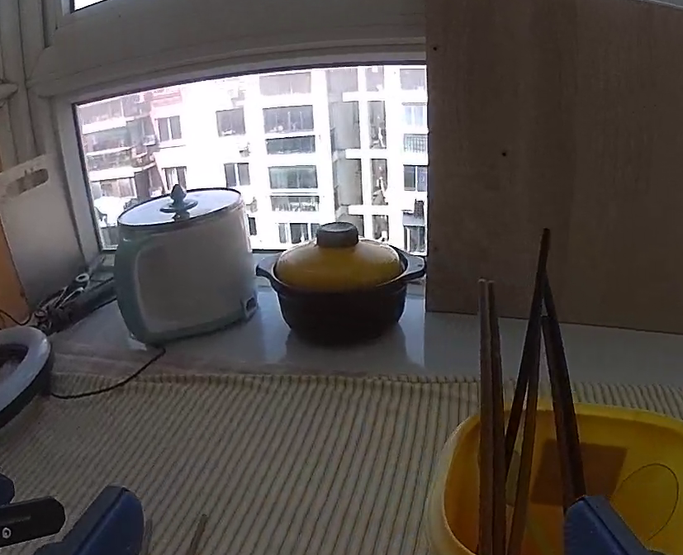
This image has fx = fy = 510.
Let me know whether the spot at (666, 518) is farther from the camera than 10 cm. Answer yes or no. yes
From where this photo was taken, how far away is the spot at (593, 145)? 52.3 cm
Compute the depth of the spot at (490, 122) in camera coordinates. 54.8 cm
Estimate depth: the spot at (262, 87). 69.8 cm
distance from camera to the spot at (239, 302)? 63.8 cm
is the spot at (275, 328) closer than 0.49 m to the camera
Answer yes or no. no
